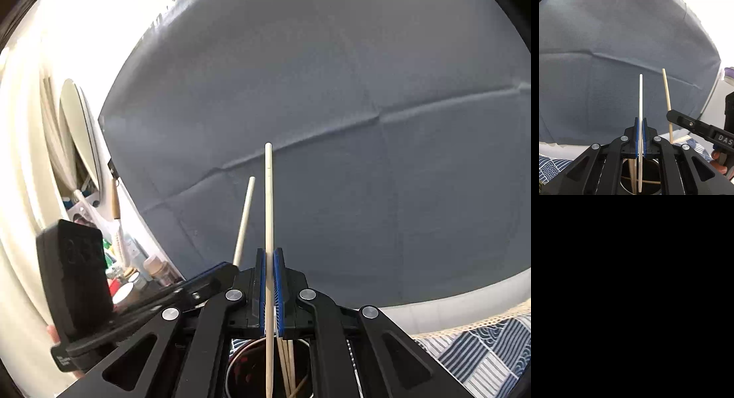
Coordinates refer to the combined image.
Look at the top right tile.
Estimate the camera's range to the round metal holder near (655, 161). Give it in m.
0.163
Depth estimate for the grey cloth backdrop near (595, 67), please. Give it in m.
0.177
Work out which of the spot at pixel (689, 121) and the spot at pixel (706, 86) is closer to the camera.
spot at pixel (689, 121)
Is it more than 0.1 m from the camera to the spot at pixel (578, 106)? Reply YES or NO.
YES.
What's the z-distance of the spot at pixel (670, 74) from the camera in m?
0.279
